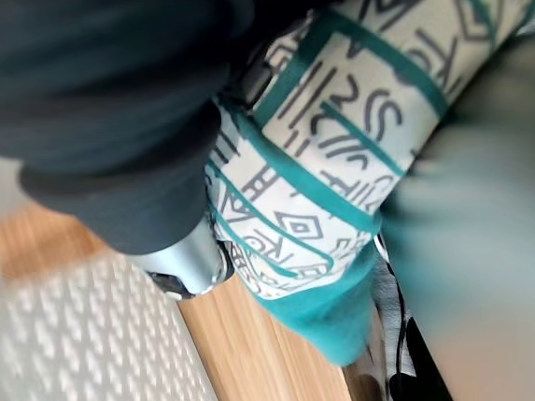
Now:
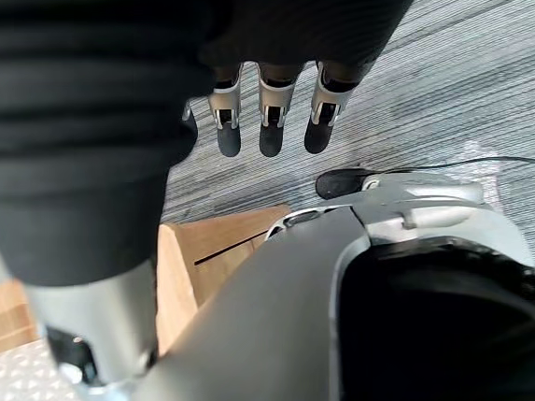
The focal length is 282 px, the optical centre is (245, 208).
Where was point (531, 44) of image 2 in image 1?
out of view
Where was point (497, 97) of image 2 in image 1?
out of view
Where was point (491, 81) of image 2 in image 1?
out of view
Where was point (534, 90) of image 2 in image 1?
out of view
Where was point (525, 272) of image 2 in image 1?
out of view
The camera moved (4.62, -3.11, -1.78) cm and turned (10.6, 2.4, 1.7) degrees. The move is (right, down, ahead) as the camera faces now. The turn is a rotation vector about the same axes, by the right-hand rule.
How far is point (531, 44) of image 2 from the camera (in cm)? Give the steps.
In image 1: out of view, so can't triangulate
Depth by eye ≈ 52.0 cm
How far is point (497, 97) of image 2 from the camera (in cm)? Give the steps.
In image 1: out of view, so can't triangulate
Depth by eye ≈ 54.7 cm
